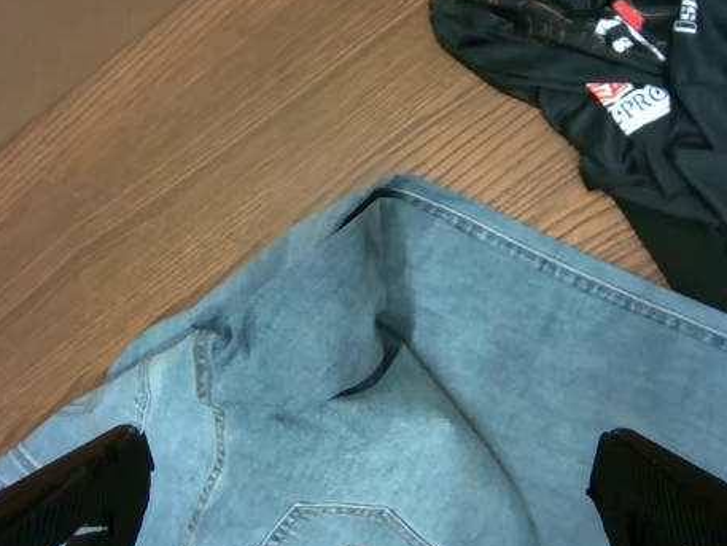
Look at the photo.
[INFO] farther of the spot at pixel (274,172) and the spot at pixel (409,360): the spot at pixel (274,172)
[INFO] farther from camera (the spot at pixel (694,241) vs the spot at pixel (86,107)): the spot at pixel (86,107)
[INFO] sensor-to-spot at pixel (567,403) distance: 347 millimeters
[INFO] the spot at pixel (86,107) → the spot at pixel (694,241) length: 533 millimeters
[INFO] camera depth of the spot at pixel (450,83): 412 millimeters
